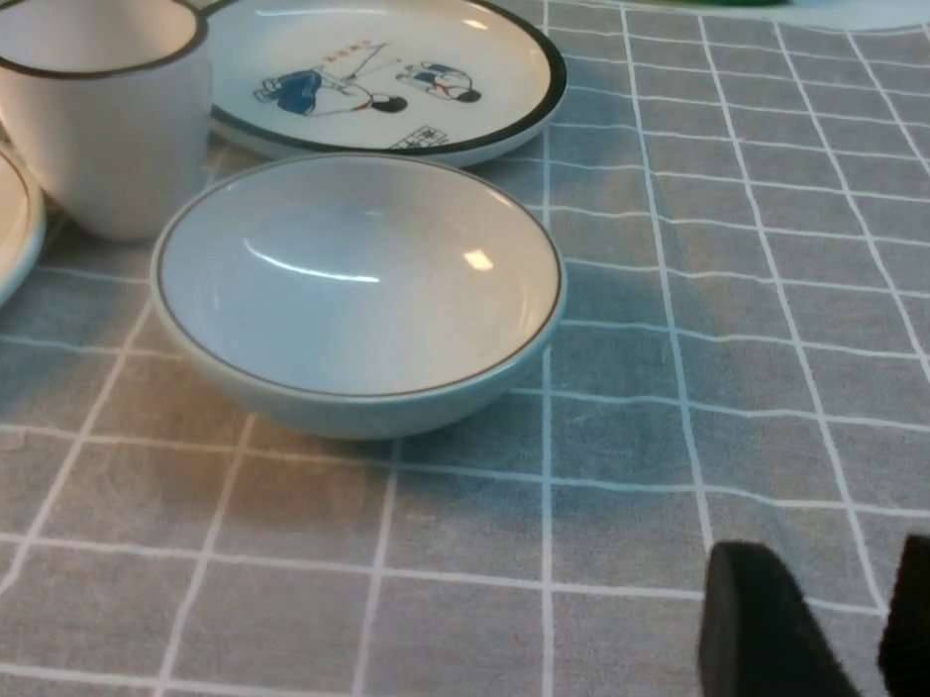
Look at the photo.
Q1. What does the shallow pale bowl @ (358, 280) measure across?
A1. ~4.7 inches

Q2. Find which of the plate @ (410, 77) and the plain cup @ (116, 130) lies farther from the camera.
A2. The plate

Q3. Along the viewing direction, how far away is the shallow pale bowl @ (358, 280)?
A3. ~12.9 inches

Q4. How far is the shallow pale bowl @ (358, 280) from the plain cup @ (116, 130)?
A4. ~3.7 inches

